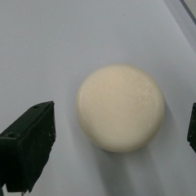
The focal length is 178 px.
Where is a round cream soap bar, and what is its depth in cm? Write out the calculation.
Location: (120, 107)
Opposite edges: (120, 64), (120, 152)
Size in pixels = 152 − 64 = 88 px
Actual size ≈ 6.4 cm
Distance from the camera = focal length × actual size / size in pixels = 178 × 6.4 / 88 = 12.9 cm
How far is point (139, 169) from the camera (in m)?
0.142
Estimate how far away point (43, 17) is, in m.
0.200
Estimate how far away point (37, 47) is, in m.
0.187
